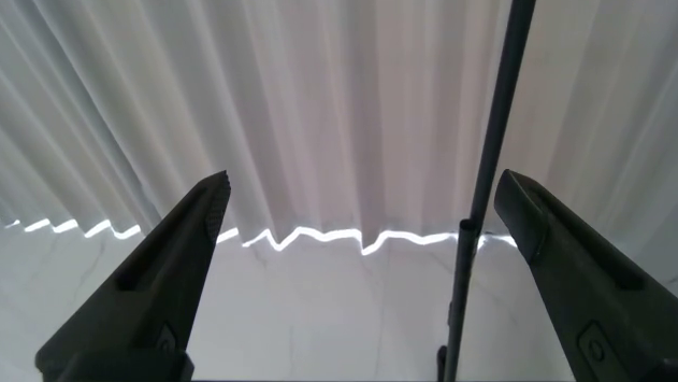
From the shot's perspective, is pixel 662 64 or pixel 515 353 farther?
pixel 515 353

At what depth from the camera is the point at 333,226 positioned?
4.616ft

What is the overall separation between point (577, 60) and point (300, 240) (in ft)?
3.48

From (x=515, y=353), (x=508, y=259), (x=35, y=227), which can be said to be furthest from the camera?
(x=35, y=227)

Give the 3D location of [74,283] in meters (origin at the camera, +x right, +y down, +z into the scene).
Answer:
(-1.049, 0.367, 1.354)

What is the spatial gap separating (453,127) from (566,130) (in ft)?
1.03

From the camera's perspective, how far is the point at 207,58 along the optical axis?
101.3 centimetres

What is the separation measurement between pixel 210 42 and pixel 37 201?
119.2 cm

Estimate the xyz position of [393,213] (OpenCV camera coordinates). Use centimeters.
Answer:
(20.5, 8.7, 134.1)

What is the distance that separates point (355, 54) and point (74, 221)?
147.7cm

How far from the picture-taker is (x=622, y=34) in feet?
2.79

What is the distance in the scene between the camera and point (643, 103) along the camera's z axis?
0.94 meters

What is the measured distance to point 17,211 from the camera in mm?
1562

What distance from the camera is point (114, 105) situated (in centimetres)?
111.9

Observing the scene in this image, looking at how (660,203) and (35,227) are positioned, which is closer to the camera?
(660,203)

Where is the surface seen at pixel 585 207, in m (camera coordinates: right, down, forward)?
(0.808, 0.053, 1.155)

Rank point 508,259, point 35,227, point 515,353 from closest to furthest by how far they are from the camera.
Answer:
1. point 515,353
2. point 508,259
3. point 35,227

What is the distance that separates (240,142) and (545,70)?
0.93m

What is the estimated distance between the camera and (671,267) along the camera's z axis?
3.865 ft

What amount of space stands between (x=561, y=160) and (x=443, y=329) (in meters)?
0.64

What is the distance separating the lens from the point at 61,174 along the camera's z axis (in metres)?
1.38

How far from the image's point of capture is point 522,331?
1069mm

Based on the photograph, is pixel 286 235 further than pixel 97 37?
Yes
